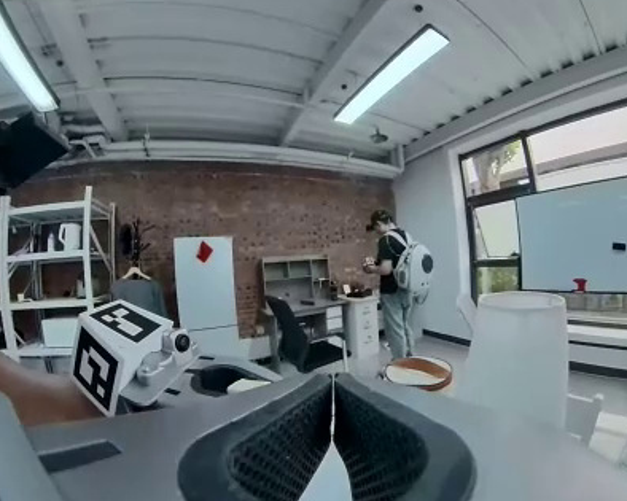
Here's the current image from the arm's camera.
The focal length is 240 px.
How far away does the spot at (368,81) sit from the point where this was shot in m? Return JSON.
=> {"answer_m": 1.60}
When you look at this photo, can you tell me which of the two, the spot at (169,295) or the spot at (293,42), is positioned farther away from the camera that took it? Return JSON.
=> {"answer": "spot at (169,295)"}
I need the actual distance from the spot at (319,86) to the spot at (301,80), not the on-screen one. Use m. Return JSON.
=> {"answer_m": 0.29}
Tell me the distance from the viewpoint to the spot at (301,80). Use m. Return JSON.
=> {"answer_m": 2.01}
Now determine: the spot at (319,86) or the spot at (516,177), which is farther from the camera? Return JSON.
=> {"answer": "spot at (516,177)"}
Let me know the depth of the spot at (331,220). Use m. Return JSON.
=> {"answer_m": 3.43}
